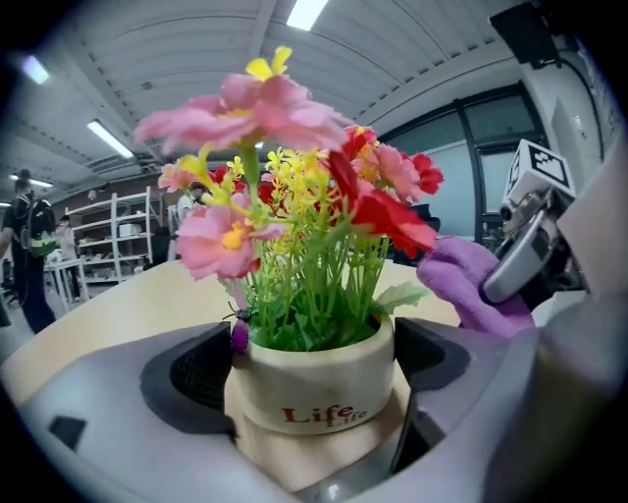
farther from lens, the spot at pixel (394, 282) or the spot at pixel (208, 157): the spot at pixel (208, 157)
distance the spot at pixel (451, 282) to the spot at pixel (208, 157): 496 cm
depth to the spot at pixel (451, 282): 10 cm
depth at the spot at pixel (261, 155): 350 cm
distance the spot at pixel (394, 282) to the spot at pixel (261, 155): 442 cm
